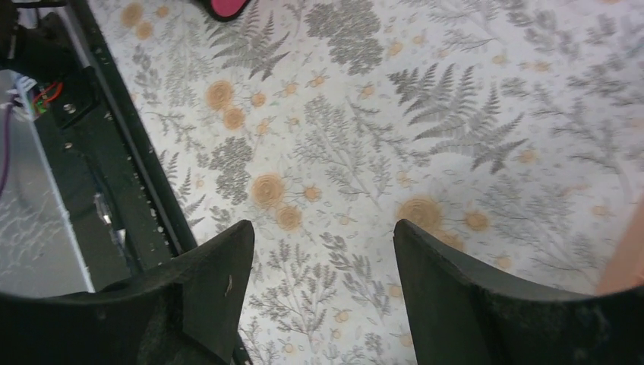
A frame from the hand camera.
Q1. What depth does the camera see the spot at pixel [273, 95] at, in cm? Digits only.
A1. 40.6

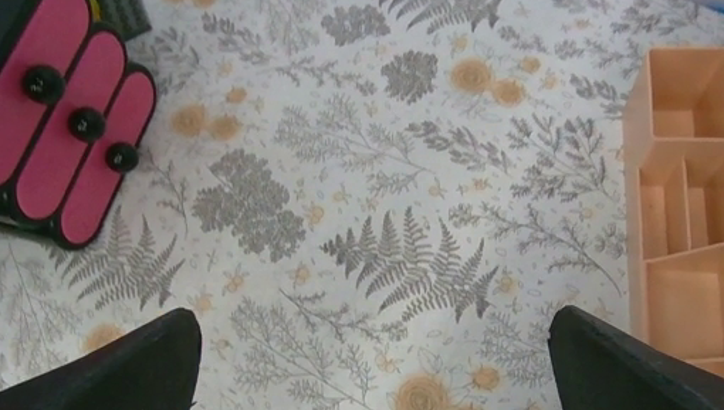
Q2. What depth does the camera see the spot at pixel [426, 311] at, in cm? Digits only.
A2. 51.7

